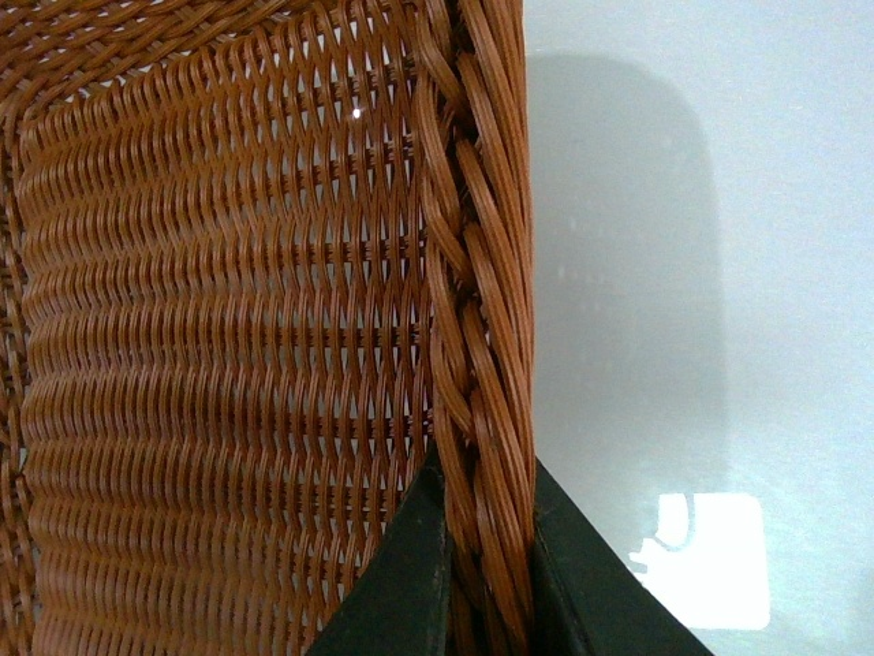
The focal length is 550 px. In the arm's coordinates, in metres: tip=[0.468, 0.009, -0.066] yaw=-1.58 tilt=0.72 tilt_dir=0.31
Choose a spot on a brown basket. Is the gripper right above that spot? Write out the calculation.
Brown basket: pixel (265, 233)
Going straight down, the gripper lands at: (480, 456)
Offset right in the image ≈ -0.074 m
Offset up in the image ≈ 0.061 m
Image right, in the arm's axes = (cos(yaw), sin(yaw)) = (cos(-1.58), sin(-1.58)) = (-0.009, -1.000)
Image up, in the arm's axes = (-sin(yaw), cos(yaw)) = (1.000, -0.009)
Move = offset right × image right + offset up × image up = -0.074 × (-0.009, -1.000) + 0.061 × (1.000, -0.009) = (0.062, 0.073) m
Goal = tip + move = (0.468, 0.009) + (0.062, 0.073) = (0.530, 0.082) m
Distance to move = √(0.062² + 0.073²) = 0.096 m
Lined up (within 0.02 m)? 0.096 ≥ 0.02, so no
